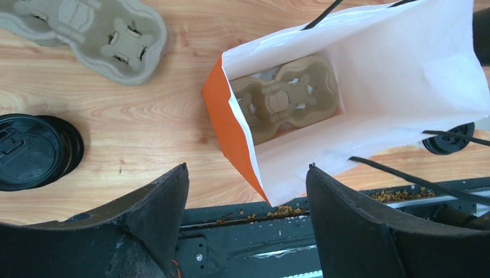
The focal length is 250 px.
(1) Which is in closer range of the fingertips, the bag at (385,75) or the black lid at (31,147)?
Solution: bag
